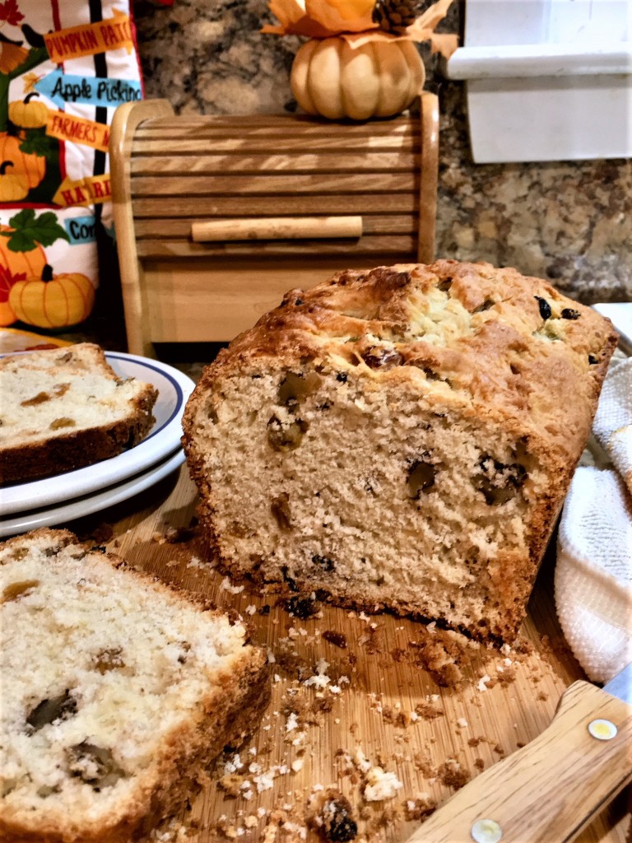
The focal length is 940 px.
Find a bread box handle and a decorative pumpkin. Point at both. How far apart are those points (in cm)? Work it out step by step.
Bread box handle: at (277, 229), depth ≈ 79.6 cm
Decorative pumpkin: at (356, 77), depth ≈ 76.6 cm
Gap across the image ≈ 13.4 cm
Depth gap = 79.6 - 76.6 = 3.0 cm
Distance = sqrt(gap across the image^2 + depth gap^2) = sqrt(13.4^2 + 3.0^2) = 13.7 cm
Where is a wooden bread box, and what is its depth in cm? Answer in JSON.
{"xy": [259, 211], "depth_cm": 80.3}
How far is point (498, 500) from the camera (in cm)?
59.2
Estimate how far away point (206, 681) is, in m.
0.54
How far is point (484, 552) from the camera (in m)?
0.61
